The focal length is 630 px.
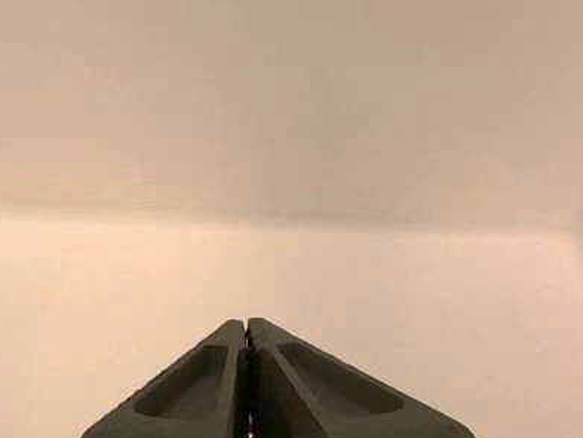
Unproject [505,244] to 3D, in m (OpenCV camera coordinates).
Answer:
(0.203, 0.025, 0.642)

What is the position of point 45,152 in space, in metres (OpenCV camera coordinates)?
(-0.247, -0.067, 0.606)

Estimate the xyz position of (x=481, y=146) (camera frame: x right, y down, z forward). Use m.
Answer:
(0.173, -0.067, 0.617)

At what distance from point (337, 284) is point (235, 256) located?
10.1 cm

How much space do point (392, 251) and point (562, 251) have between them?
0.16m

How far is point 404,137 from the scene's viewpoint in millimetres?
603

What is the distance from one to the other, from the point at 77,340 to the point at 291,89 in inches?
11.41

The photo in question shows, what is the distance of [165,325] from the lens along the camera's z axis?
543 mm

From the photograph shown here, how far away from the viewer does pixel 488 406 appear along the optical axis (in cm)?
50.3

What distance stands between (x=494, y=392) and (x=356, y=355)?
108mm

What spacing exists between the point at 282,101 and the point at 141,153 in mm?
147

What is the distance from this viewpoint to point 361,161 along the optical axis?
24.26 inches

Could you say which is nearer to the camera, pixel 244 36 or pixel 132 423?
pixel 132 423

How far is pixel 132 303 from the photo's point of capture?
0.56 meters

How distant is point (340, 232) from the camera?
64.3 centimetres

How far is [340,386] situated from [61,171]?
0.58 meters

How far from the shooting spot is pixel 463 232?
651mm

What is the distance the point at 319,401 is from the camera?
0.09 meters

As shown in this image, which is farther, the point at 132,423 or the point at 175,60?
the point at 175,60

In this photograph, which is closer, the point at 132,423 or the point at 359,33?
the point at 132,423

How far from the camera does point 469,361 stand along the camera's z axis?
0.53 m
